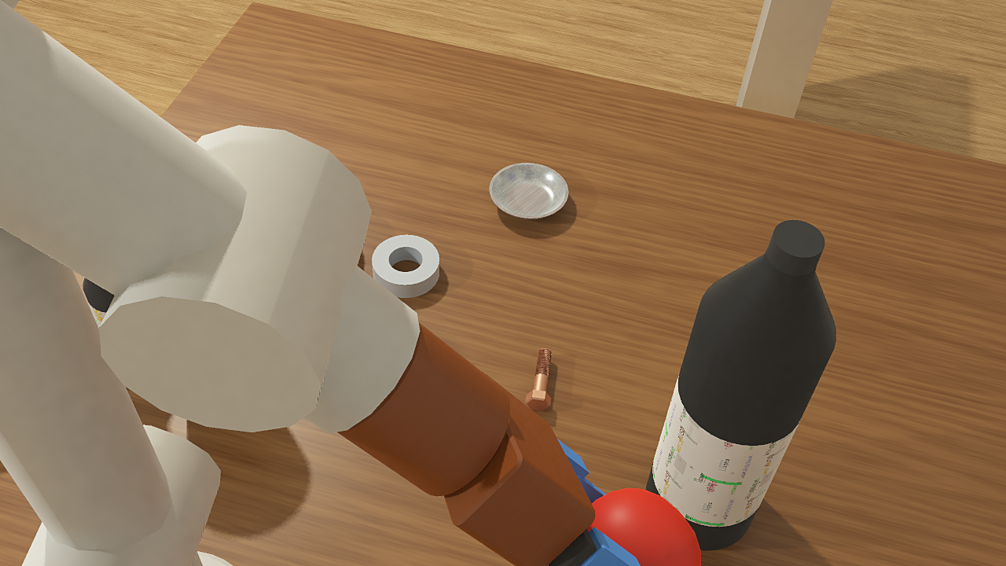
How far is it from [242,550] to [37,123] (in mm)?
516

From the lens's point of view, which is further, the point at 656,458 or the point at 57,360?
the point at 656,458

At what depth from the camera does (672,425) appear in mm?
735

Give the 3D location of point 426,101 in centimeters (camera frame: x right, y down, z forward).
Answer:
(-8.5, -20.3, 114.6)

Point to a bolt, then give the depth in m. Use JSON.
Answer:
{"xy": [541, 383], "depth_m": 0.885}

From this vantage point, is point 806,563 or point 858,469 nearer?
point 806,563

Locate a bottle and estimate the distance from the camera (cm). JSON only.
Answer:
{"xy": [744, 386], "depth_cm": 64.2}

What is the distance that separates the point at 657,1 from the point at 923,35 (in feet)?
2.304

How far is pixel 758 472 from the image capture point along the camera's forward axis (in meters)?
0.720

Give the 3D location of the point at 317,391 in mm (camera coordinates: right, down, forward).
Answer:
(-73, 42, 404)

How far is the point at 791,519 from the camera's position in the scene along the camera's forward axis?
82.7 centimetres

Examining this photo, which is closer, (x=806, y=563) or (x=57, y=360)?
(x=57, y=360)

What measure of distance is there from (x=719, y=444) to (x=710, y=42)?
2126 mm

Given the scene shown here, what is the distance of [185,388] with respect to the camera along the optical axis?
0.415 metres

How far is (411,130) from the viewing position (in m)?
1.114

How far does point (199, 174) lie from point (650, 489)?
525 millimetres

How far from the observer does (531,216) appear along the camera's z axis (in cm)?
101.2

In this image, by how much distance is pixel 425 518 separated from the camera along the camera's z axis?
32.03 inches

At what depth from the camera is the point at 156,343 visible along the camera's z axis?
0.394 m
